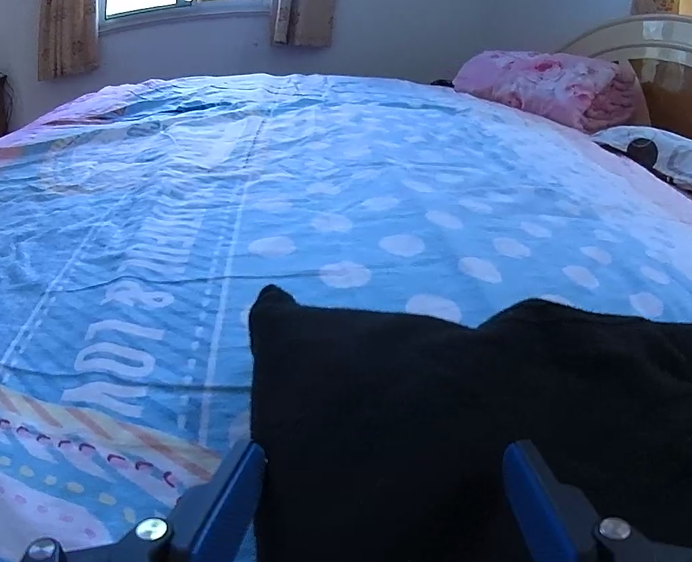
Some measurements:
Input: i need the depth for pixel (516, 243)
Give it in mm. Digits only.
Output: 308
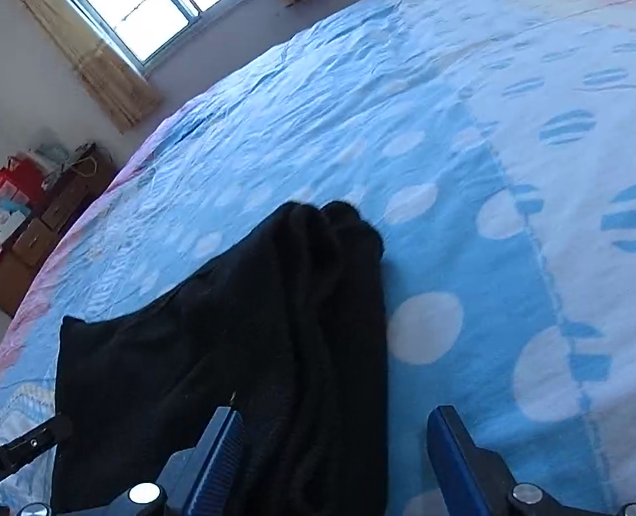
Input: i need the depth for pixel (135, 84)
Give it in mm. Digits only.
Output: 2182
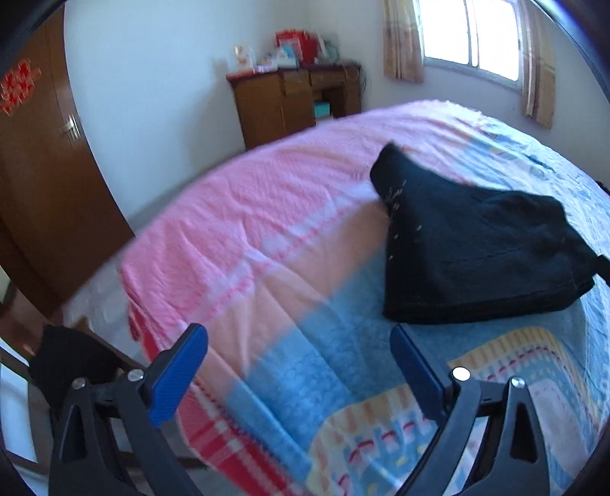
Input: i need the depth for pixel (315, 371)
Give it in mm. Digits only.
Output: 112
